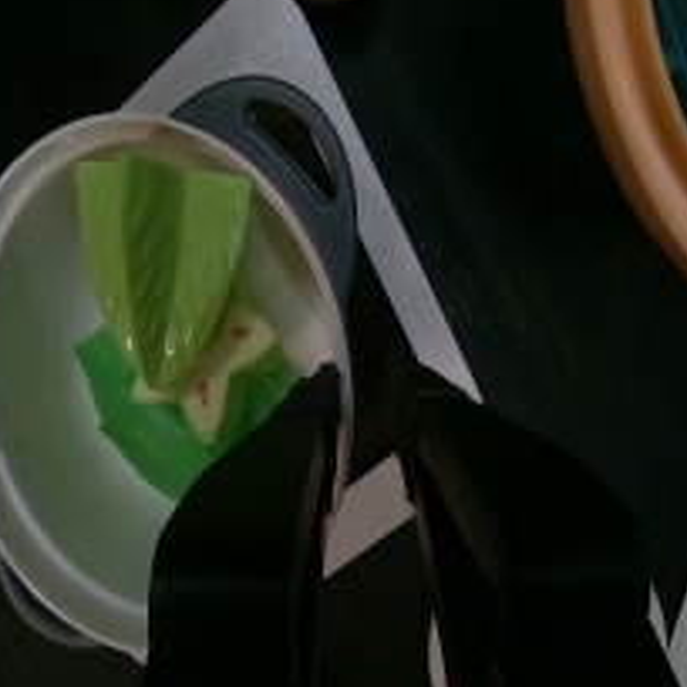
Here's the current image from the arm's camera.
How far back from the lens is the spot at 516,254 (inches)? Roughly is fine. Approx. 9 inches.
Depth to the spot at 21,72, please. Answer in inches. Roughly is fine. Approx. 10 inches.
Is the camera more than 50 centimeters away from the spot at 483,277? No.
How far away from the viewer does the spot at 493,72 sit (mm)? Approx. 232 millimeters.
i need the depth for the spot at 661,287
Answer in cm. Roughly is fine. Approx. 24 centimeters.
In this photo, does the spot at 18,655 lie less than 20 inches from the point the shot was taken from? Yes.
